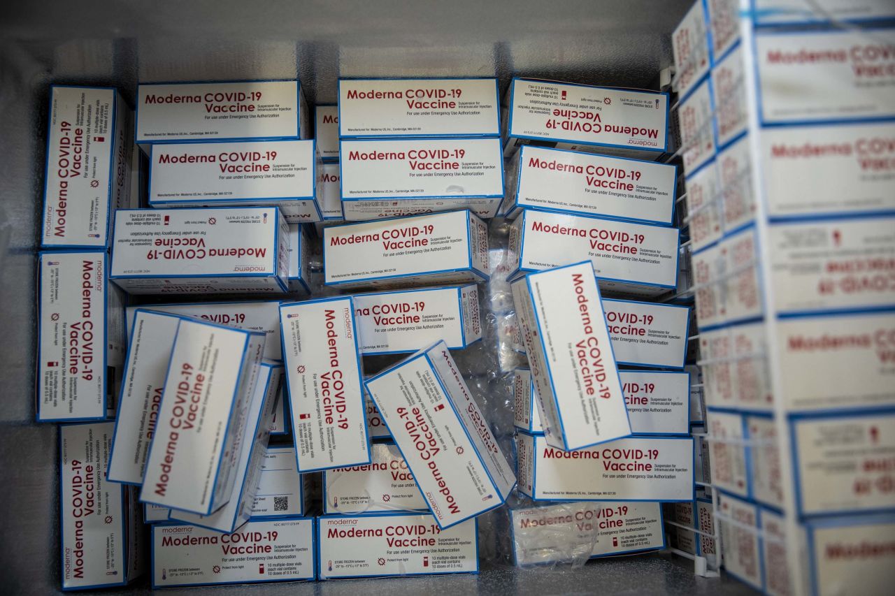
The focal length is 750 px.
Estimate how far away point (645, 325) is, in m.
0.62
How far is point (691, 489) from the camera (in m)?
0.60
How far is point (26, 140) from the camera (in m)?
0.60
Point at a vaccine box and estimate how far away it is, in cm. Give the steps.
Position in the image: (201, 417)
Edge pixels: (180, 509), (223, 325)
Size in pixels = sqrt((223 - 180)^2 + (509 - 325)^2) = 189 px
Real size ≈ 13.6 cm
Distance = focal length * real size / size in pixels = 750 * 13.6 / 189 = 54.0 cm
